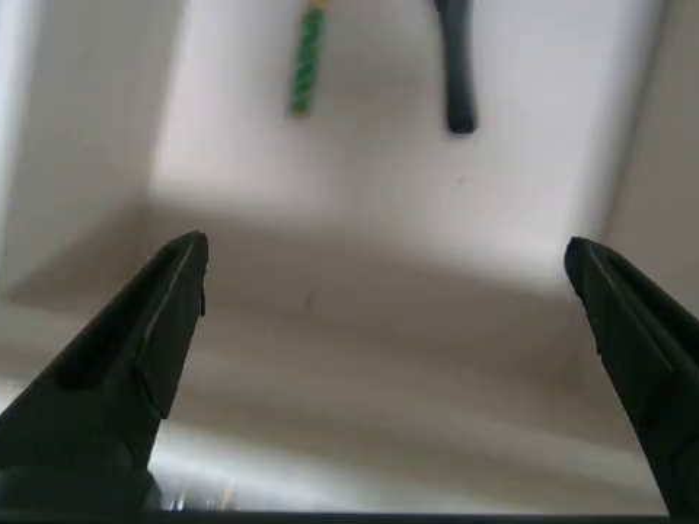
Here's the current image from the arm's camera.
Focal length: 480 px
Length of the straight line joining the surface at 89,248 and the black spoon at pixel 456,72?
Straight line: 26.9 cm.
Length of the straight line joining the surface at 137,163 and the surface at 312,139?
Straight line: 12.0 cm.
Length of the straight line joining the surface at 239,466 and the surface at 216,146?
Straight line: 23.0 cm.
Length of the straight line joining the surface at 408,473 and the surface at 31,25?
Straight line: 25.2 cm.
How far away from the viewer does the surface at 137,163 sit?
It's 31.8 cm away.
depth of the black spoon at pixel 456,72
That's 33.5 cm.
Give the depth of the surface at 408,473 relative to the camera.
Approximately 20.4 cm.
